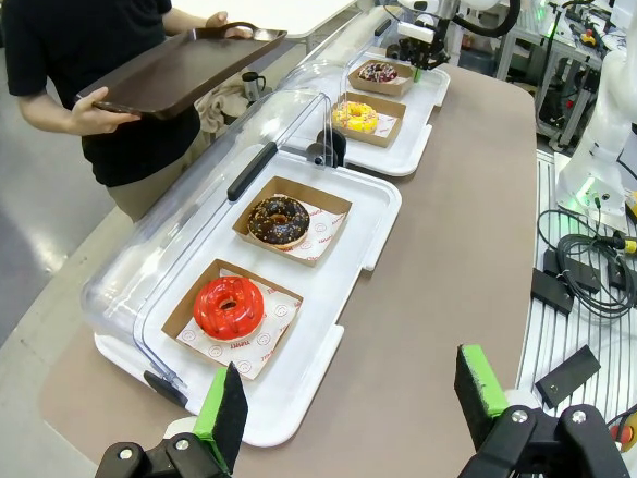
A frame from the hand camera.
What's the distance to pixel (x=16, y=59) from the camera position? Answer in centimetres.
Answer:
About 51.8 cm.
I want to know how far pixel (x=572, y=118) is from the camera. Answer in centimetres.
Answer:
207.5 cm, roughly.
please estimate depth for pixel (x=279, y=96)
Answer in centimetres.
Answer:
Depth: 53.3 cm.
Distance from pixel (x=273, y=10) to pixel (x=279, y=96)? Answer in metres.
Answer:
It's about 1.048 m.
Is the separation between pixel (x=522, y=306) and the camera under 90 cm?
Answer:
yes
